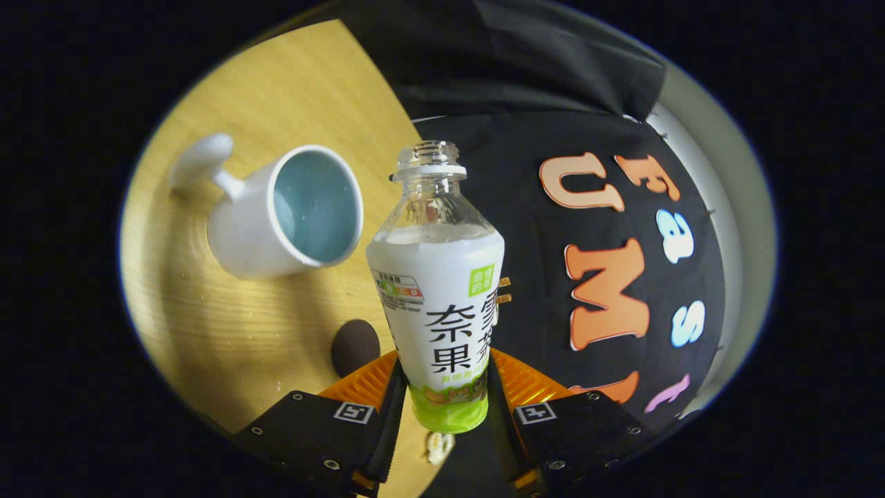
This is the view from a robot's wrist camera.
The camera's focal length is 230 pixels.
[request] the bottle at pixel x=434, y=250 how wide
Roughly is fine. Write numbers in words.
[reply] five centimetres
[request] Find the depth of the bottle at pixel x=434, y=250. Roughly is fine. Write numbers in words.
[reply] seven centimetres
